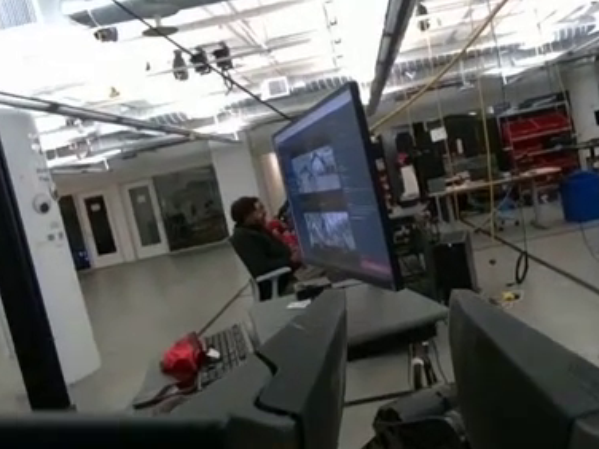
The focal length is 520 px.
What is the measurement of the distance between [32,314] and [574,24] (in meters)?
6.05

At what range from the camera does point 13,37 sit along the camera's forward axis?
3865 mm

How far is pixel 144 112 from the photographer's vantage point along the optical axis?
18.115 ft

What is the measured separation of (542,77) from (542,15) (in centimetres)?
65.3

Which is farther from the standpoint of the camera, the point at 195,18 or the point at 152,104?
the point at 152,104

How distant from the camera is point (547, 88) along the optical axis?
551.1 cm

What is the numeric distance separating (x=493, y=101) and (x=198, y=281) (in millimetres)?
3760

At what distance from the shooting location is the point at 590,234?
5.66 meters

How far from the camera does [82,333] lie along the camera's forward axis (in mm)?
4320

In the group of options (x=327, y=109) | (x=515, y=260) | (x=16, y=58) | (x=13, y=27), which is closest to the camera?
(x=327, y=109)

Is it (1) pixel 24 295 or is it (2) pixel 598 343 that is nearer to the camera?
(1) pixel 24 295

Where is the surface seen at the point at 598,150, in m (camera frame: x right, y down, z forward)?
(3.353, -0.833, 5.495)

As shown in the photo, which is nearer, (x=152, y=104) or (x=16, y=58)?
(x=16, y=58)

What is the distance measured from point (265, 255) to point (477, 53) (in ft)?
11.53

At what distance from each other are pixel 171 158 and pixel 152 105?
57.7cm

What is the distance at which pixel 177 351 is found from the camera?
1458 mm

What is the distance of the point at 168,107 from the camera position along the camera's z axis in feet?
17.88

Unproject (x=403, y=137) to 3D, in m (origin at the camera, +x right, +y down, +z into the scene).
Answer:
(1.127, -0.934, 5.482)

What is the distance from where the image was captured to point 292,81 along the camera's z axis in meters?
5.43

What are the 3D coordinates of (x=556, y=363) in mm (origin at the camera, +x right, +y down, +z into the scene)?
(35, 19, 68)

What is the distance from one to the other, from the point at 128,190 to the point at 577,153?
5008 millimetres

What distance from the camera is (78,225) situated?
5776mm

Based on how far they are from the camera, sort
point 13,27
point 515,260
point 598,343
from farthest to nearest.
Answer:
point 515,260 → point 13,27 → point 598,343
